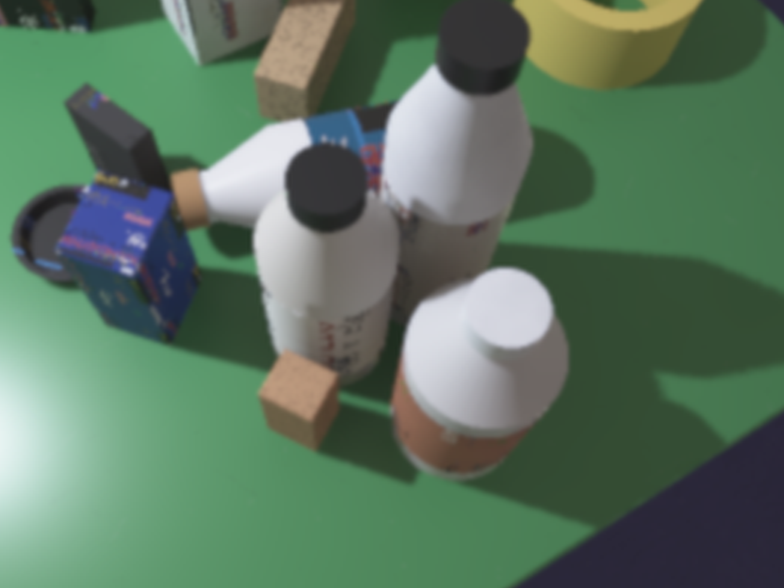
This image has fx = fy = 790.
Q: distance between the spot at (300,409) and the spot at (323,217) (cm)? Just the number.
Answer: 9.8
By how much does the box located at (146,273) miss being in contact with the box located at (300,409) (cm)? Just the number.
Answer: 6.6
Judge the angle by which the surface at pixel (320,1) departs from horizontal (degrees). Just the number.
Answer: 1
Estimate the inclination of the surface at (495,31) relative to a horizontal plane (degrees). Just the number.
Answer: 0
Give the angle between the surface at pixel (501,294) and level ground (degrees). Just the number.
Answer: 0
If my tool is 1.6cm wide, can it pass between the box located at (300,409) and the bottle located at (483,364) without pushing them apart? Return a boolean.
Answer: true
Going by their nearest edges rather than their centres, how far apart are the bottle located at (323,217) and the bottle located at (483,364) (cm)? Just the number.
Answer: 1.6
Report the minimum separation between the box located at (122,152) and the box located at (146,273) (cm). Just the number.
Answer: 2.5
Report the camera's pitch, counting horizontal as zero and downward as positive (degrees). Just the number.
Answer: 64
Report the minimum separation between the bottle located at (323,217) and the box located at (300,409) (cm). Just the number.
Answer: 0.5
